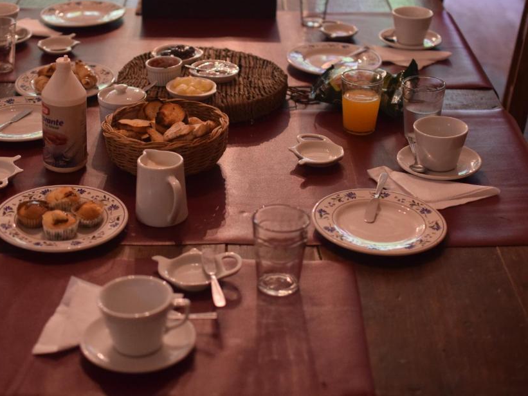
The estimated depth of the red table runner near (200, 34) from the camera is 260 cm.
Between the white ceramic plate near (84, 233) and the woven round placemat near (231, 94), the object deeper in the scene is the woven round placemat.
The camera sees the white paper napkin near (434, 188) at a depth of 185 cm.
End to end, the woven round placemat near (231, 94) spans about 32 cm.
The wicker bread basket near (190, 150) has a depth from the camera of 182 cm.
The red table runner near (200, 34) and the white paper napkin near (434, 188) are 91 cm apart.
